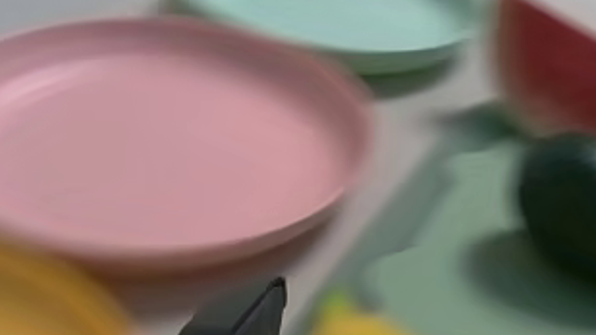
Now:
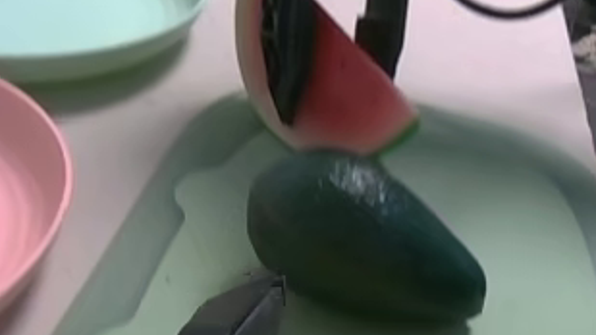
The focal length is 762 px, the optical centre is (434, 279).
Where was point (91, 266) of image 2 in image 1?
[376, 209]
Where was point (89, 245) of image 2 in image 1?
[375, 194]
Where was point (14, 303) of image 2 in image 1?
[321, 223]
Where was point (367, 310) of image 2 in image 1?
[595, 274]
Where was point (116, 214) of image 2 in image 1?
[397, 176]
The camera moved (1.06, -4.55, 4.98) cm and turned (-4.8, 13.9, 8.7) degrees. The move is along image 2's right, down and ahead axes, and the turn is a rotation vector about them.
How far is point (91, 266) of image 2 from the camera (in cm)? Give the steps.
Same point in image 1: (376, 209)
Lens distortion: small
Corrected for the turn = (376, 209) rotated by (4.8, -13.9, -8.7) degrees = (166, 163)
Parallax in y = 163 - 266 = -103 px
Pixels from centre = 163 - 279 = -116 px
Depth = (focal length × move down - pixels from centre × move ahead) / parallax = (762 × (-4.55) - (-116) × 4.98) / (-103) = (-3467.1 - (-577.68)) / (-103) = -2889.42 / (-103) = 28.1 cm
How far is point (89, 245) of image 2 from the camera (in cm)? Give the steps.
Same point in image 1: (375, 194)
Lens distortion: small
Corrected for the turn = (375, 194) rotated by (4.8, -13.9, -8.7) degrees = (162, 148)
Parallax in y = 148 - 245 = -97 px
Pixels from centre = 148 - 279 = -131 px
Depth = (focal length × move down - pixels from centre × move ahead) / parallax = (762 × (-4.55) - (-131) × 4.98) / (-97) = (-3467.1 - (-652.38)) / (-97) = -2814.72 / (-97) = 29.0 cm
